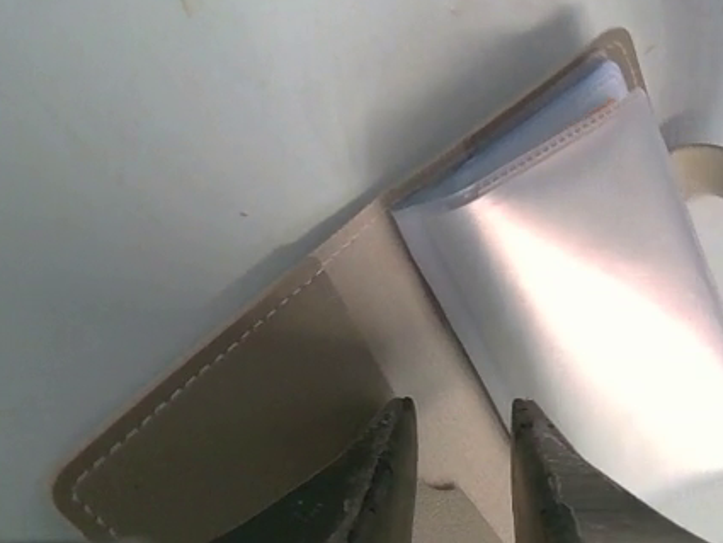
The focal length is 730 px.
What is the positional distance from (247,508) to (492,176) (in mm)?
78

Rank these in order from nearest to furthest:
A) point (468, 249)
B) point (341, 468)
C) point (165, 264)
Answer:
point (341, 468), point (165, 264), point (468, 249)

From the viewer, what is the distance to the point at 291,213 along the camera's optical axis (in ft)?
0.46

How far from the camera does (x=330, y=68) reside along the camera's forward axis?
0.14 meters

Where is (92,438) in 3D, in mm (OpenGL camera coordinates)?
(-41, -26, -119)

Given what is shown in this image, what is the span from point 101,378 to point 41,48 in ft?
0.16

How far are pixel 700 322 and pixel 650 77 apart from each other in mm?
87

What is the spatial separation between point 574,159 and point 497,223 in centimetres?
2.2

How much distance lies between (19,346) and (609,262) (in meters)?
0.11

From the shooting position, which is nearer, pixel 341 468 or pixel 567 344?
pixel 341 468

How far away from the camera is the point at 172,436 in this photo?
0.412 feet

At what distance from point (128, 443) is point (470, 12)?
0.372 ft

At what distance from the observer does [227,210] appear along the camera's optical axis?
132 millimetres

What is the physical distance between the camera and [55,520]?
0.12m

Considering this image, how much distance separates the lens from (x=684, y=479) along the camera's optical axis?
16.2 cm

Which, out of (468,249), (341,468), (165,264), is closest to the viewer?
(341,468)

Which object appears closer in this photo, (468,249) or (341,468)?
(341,468)

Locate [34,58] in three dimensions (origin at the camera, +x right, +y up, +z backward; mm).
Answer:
(-46, 30, -115)

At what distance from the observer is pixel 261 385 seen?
5.28 inches

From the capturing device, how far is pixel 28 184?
0.11 meters

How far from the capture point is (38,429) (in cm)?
11.4

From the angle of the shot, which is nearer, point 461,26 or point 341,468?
point 341,468

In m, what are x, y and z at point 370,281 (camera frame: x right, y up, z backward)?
(0.002, -0.002, -0.148)
